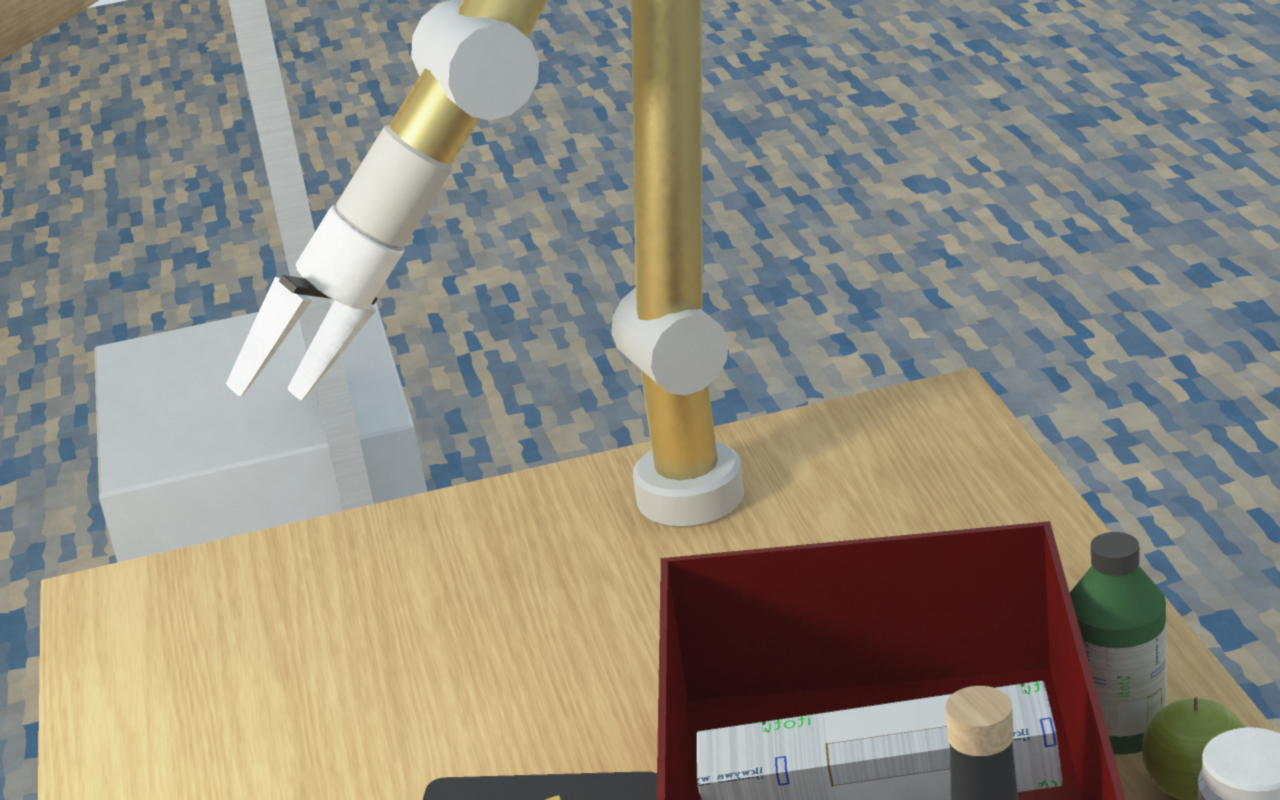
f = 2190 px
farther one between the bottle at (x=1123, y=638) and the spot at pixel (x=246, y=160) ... the spot at pixel (x=246, y=160)
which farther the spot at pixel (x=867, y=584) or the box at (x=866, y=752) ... the spot at pixel (x=867, y=584)
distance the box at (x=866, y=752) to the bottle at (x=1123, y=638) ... 0.21 m
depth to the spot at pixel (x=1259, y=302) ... 3.37 m
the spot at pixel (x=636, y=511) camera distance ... 1.75 m
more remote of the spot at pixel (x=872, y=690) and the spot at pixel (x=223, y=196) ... the spot at pixel (x=223, y=196)
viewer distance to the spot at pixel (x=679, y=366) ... 1.66 m
